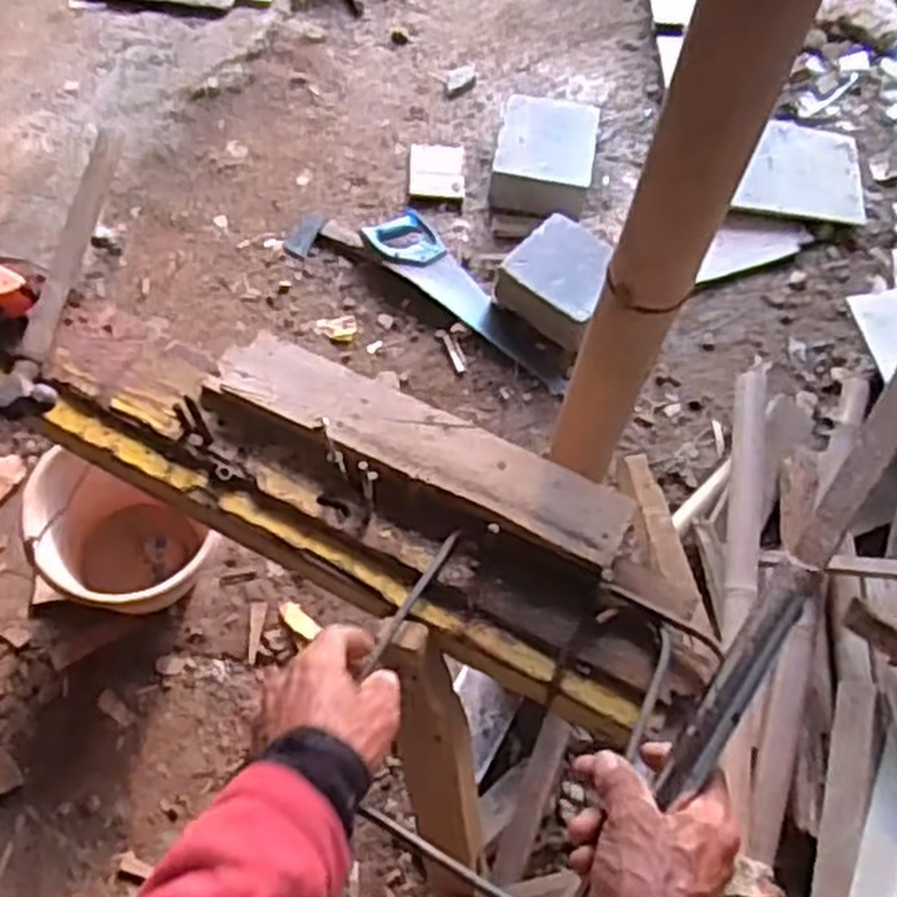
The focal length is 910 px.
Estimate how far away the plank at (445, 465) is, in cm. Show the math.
Edges: (224, 353), (625, 539)
True size ≈ 32.3 cm
Size in the image = √((625 - 224)² + (539 - 353)²) = 442 px
Depth = focal length · true size / size in the image = 910 · 32.3 / 442 = 66.5 cm
